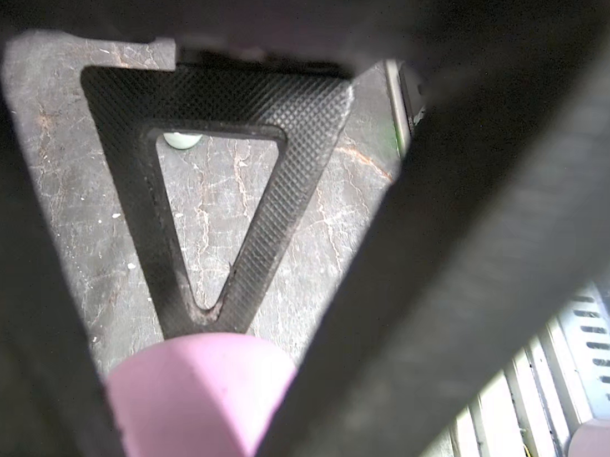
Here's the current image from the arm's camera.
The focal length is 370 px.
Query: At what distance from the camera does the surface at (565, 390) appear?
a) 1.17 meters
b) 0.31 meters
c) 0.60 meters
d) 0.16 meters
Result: b
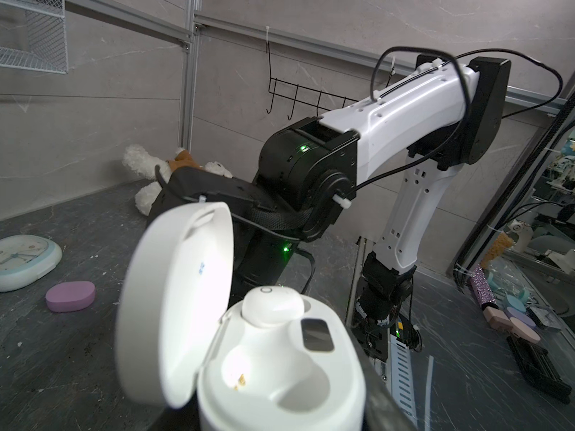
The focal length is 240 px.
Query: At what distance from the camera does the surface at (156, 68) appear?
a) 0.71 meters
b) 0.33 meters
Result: a
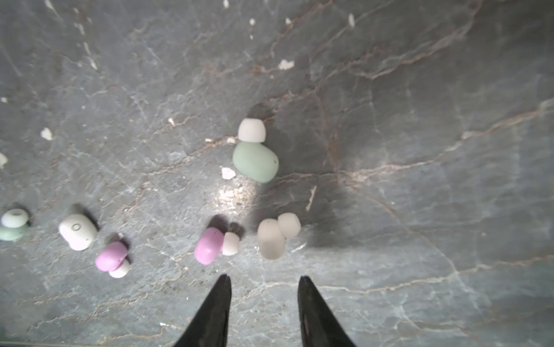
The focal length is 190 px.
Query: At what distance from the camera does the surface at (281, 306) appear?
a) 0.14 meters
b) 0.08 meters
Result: a
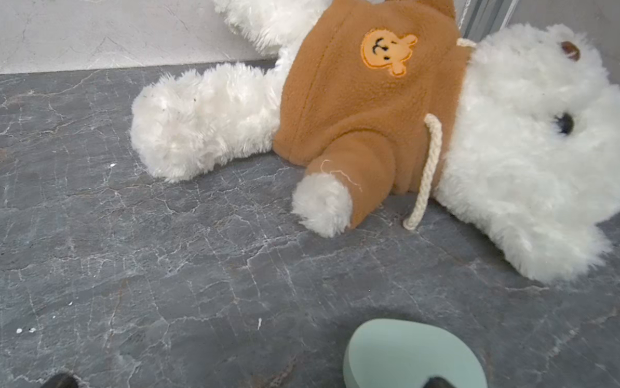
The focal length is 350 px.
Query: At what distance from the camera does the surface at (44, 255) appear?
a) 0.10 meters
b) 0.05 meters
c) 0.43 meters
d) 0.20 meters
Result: d
